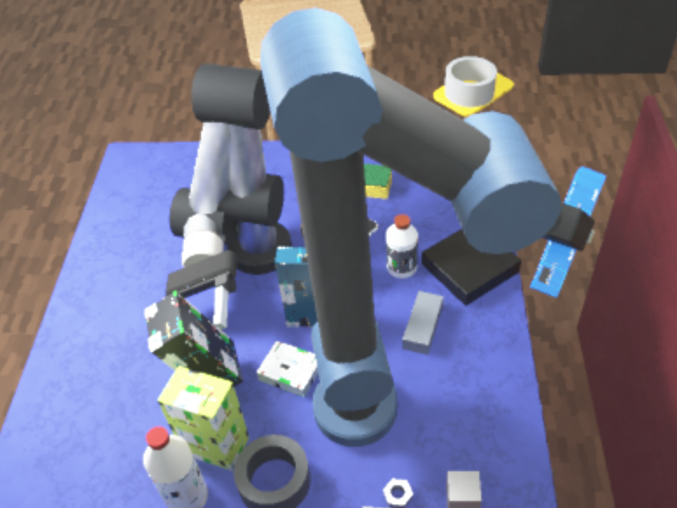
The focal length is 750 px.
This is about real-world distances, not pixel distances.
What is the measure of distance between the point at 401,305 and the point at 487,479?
1.227ft

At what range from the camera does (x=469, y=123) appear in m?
0.820

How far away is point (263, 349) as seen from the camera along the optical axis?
1.369 m

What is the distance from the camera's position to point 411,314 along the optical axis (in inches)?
53.51

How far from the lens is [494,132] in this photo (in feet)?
2.634

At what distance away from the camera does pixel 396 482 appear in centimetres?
115.8

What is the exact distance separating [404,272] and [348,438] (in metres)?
0.376

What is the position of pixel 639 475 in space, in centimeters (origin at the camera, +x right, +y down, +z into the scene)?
(70.5, 51.8, 170.4)

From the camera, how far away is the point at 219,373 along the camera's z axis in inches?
48.72

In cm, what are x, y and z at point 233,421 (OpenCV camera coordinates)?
(-16.1, 25.9, 116.7)

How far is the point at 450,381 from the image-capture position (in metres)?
1.297

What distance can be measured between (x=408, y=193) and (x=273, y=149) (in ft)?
1.130

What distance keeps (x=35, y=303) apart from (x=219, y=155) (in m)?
1.454

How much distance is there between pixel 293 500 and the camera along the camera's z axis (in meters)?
1.140

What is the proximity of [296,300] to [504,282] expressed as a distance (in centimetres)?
41.1

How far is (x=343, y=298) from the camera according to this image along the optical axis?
0.979m

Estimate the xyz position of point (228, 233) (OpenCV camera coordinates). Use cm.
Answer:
(-20.7, -3.8, 142.8)
